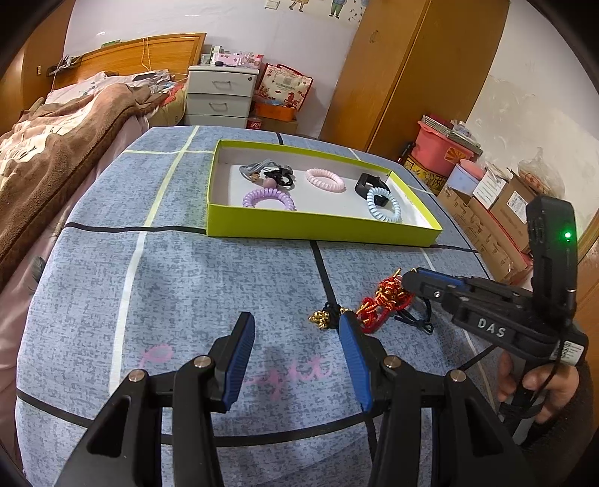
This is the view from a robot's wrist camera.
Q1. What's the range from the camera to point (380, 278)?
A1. Approximately 8.4 in.

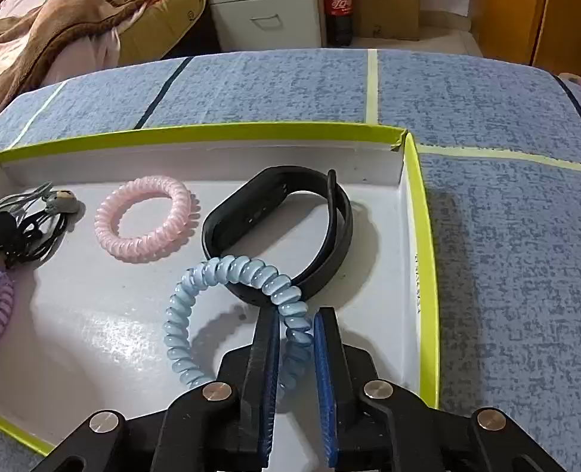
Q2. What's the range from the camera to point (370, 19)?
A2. Approximately 49.3 in.

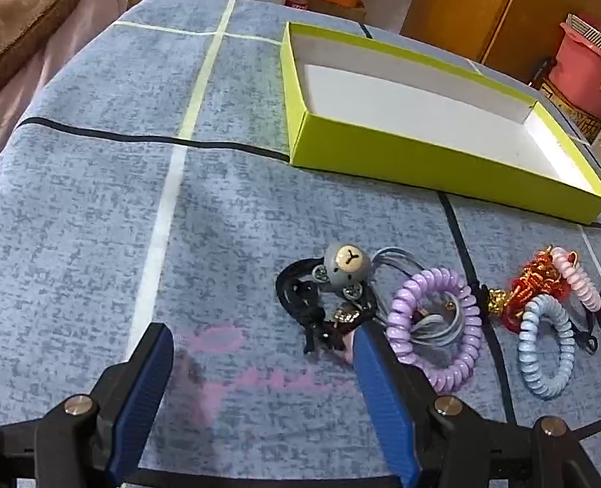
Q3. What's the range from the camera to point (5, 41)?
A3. Approximately 14.2 in.

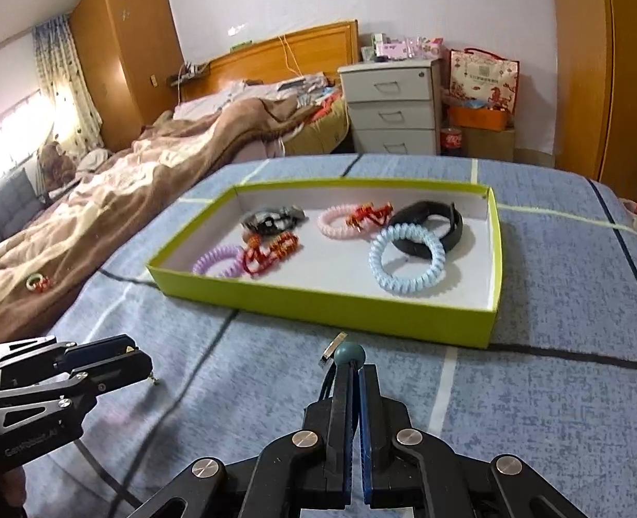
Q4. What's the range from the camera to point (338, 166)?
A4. Approximately 16.2 in.

